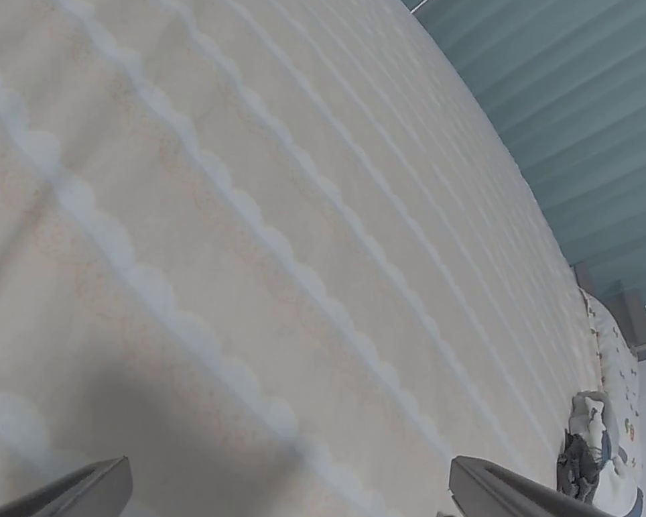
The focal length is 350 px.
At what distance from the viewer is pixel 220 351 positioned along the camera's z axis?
0.495ft

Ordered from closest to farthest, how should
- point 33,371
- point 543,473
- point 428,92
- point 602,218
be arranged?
point 33,371 → point 543,473 → point 428,92 → point 602,218

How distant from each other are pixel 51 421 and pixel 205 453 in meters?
0.06

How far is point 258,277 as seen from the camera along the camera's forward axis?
0.18 m

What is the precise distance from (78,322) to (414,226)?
0.29 metres

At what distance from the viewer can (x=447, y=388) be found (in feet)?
0.89

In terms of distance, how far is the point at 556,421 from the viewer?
0.48 m

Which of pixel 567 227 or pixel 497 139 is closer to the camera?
pixel 497 139

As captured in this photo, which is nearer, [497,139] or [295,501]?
[295,501]

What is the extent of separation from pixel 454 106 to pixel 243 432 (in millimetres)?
766

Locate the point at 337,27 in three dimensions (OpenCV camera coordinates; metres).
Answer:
(0.024, -0.305, 0.420)

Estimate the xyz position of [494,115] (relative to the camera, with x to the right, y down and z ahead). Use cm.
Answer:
(70.3, -58.7, 131.5)

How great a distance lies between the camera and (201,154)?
18.6 centimetres

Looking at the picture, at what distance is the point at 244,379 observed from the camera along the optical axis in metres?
0.15

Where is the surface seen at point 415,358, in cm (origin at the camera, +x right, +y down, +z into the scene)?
(7.1, 7.5, 25.5)

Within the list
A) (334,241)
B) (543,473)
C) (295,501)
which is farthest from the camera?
(543,473)

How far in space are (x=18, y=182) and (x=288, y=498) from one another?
0.620 feet

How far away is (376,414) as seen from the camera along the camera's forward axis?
8.07 inches

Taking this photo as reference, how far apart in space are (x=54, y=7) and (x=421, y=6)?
1430mm

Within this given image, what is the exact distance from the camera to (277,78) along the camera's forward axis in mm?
271

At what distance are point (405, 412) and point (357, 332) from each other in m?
0.07

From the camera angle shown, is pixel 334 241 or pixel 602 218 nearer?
pixel 334 241

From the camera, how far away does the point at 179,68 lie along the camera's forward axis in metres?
0.20
